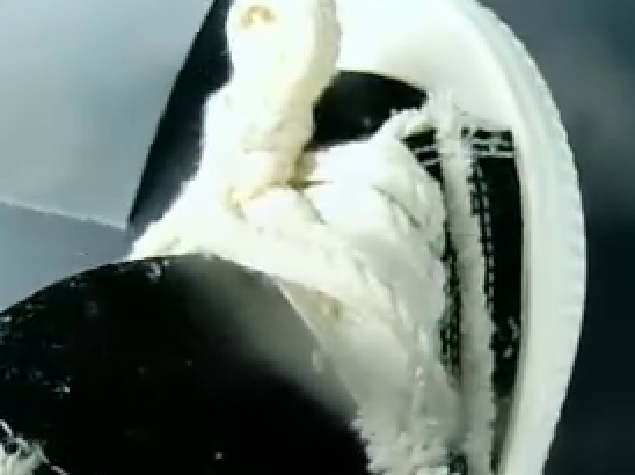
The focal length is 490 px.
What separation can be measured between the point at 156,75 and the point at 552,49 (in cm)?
22.1

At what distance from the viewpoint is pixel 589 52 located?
0.654 feet

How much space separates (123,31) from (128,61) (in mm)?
19

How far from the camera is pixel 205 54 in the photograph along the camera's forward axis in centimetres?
29.0

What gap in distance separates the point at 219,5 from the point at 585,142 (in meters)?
0.239

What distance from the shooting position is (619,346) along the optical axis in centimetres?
17.3

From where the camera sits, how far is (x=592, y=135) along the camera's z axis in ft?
0.634

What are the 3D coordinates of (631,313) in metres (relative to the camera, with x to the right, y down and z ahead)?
(0.130, 0.029, 0.174)

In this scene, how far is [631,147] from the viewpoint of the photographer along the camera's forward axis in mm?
185

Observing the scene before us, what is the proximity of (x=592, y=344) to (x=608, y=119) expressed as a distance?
104mm

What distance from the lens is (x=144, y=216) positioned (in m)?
0.286

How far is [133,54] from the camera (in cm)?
25.8

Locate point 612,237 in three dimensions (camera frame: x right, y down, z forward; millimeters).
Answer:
(124, -3, 182)

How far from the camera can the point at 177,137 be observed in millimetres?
285

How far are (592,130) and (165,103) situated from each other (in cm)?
24.3

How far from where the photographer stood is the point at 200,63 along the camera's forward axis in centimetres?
29.0

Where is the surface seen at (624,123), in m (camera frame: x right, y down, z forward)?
(0.133, -0.058, 0.188)

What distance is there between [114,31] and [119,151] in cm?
7.0
